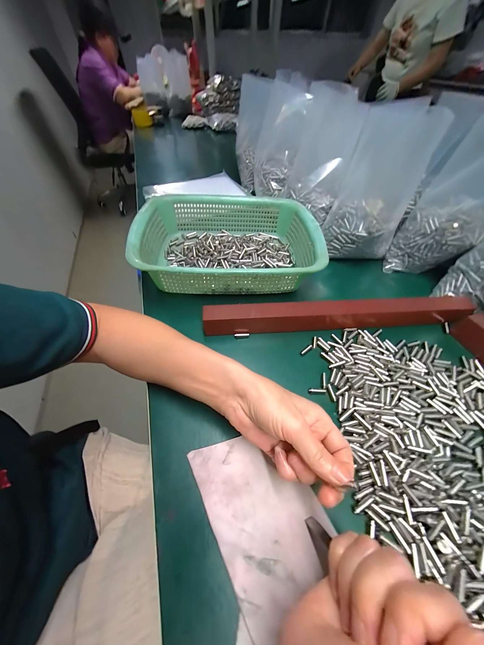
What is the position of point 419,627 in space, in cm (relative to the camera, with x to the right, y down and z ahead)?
(8.1, 13.9, 9.6)

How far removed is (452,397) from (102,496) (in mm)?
486

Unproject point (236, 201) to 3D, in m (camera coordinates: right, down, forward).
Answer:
(-0.012, -0.238, 0.418)

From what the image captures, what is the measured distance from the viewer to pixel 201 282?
319 millimetres

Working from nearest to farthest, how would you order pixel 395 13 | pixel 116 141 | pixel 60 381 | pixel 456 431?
pixel 456 431
pixel 60 381
pixel 395 13
pixel 116 141

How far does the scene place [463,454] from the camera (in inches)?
8.68

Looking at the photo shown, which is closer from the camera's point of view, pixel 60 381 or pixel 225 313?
pixel 225 313

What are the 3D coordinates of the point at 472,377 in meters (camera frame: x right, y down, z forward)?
(0.300, 0.072, 0.275)

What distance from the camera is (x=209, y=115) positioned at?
3.431 feet

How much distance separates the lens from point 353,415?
240mm

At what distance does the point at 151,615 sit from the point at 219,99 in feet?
5.241

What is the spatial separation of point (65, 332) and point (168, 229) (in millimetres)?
289

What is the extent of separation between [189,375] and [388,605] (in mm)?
187

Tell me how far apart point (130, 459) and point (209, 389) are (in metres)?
0.257

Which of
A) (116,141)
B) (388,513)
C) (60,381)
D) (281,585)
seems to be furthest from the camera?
(116,141)

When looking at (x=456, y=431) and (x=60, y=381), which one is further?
(x=60, y=381)

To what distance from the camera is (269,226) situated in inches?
17.88

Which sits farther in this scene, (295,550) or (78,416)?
(78,416)

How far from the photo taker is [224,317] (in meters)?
0.283

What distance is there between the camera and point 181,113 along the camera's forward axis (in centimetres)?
119.7

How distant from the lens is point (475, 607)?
0.154m

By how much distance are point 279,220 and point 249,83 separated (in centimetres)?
36.3

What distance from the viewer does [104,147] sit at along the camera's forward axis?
1591mm
